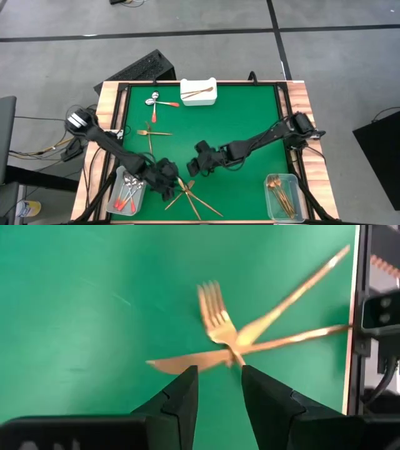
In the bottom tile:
> fingertips to the fork at (215, 319), forward component along the approach axis only? Reply in plain English.
The fork at (215, 319): 8.0 cm.
> Using the camera on the wrist, should the hand be nudged up or down to point right at the fork at (215, 319)? Reply in plain English.
In the picture, up.
